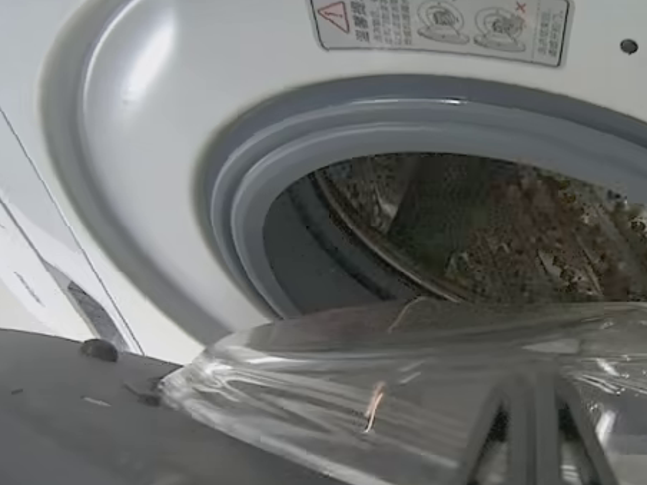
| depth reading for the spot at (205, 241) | 391 millimeters |
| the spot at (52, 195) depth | 385 millimeters |
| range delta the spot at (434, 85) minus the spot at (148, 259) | -202 millimeters |
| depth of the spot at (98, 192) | 380 millimeters |
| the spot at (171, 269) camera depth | 434 millimeters |
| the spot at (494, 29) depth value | 205 millimeters |
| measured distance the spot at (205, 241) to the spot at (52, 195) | 71 millimeters |
